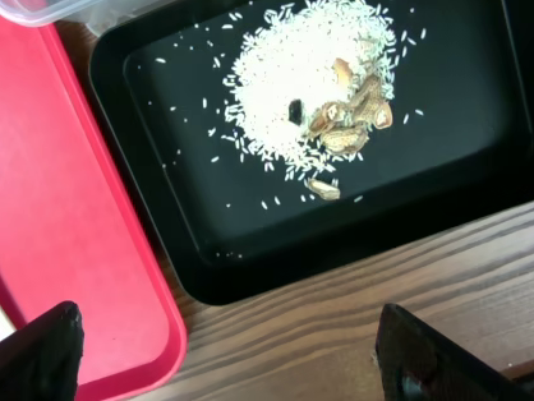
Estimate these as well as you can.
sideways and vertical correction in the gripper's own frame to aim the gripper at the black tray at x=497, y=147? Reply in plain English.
In the tool frame, pointing the fingers straight at the black tray at x=497, y=147 calls for a shift of 18.4 cm right and 3.2 cm down.
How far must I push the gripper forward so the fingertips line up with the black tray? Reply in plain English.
Only counting the approach direction, the black tray is forward of the fingertip plane by 19.4 cm.
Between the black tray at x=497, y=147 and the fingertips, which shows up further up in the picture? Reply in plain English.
In the picture, the black tray at x=497, y=147 appears further up.
